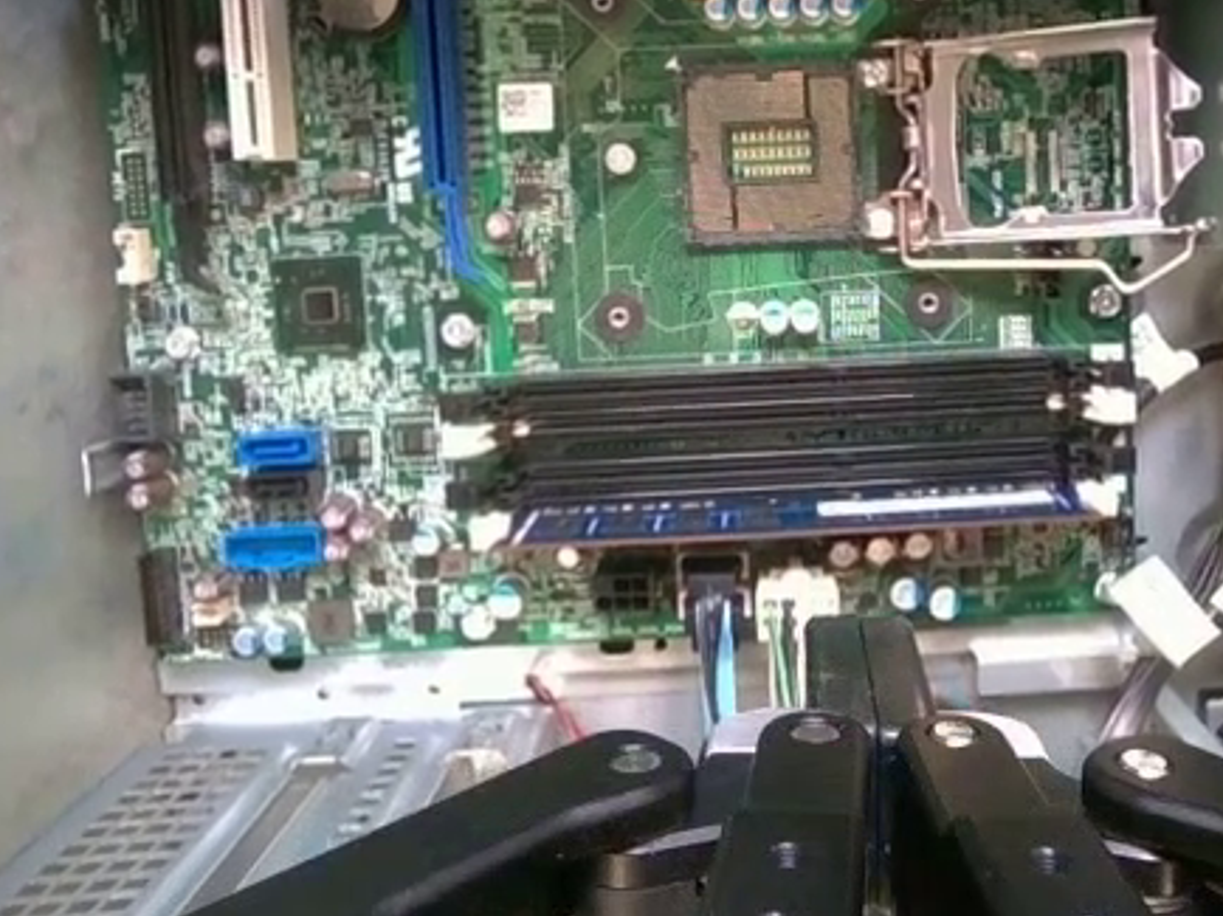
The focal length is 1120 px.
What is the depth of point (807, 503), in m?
0.260
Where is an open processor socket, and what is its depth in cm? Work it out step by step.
Pixel: (773, 153)
Edge pixels: (765, 65), (777, 242)
Apparent span = sqrt((777 - 765)^2 + (242 - 65)^2) = 177 px
Physical span ≈ 4.2 cm
Distance = focal length * physical span / apparent span = 1120 * 4.2 / 177 = 26.6 cm
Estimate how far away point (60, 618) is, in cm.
24.5
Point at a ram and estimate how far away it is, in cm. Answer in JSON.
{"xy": [779, 517], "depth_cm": 25.4}
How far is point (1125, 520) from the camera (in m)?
0.277
